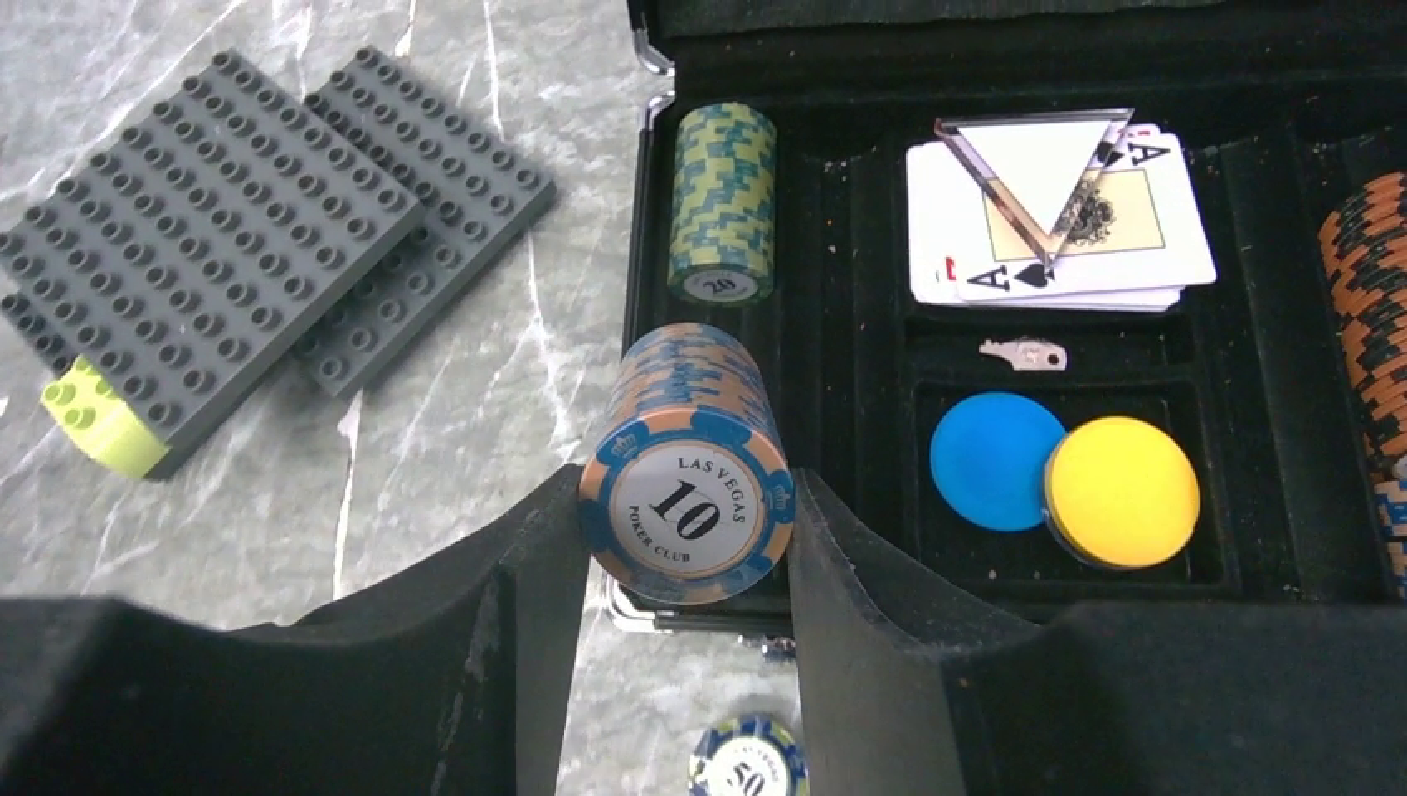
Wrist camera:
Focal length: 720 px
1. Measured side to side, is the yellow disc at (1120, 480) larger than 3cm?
yes
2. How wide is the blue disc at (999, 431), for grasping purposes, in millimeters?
39mm, roughly.
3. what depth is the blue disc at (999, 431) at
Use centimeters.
The blue disc at (999, 431) sits about 26cm away.
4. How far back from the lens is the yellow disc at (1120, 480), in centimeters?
Somewhere near 24cm.
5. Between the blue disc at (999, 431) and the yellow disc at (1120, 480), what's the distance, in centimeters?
About 4cm apart.
